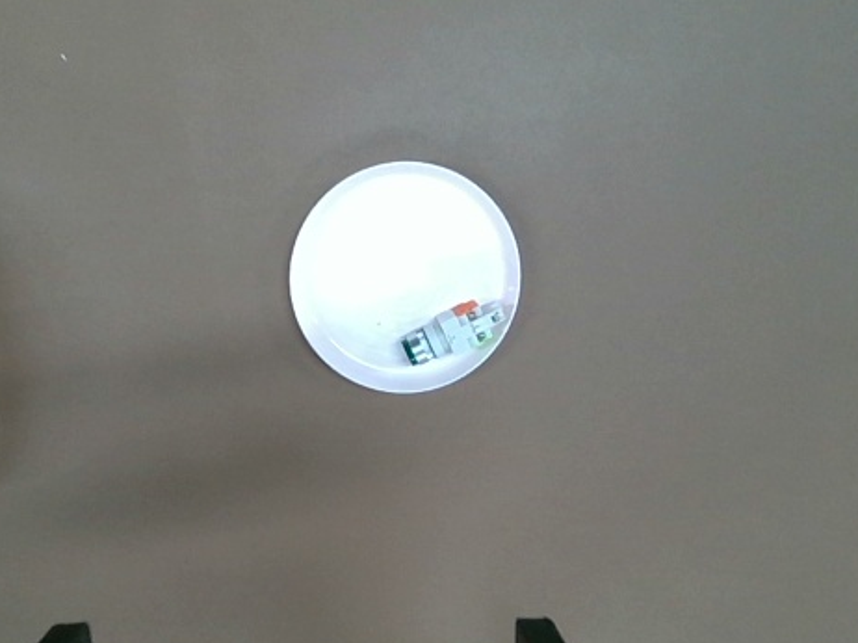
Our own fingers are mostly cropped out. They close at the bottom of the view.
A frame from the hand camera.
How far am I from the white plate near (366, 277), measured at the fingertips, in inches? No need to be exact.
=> That's about 18 inches.
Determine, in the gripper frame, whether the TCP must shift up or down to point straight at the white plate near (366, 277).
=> Move up.
